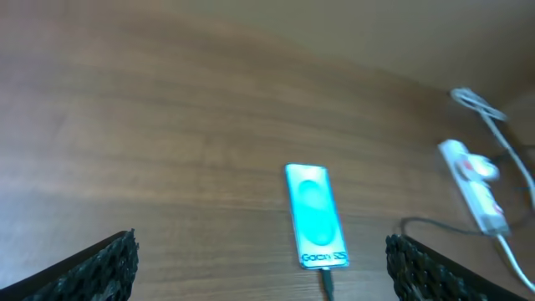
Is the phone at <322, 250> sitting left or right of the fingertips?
The answer is right.
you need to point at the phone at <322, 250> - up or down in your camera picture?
Down, in its own frame.
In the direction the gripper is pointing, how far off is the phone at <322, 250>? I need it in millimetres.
The phone at <322, 250> is 185 millimetres ahead.
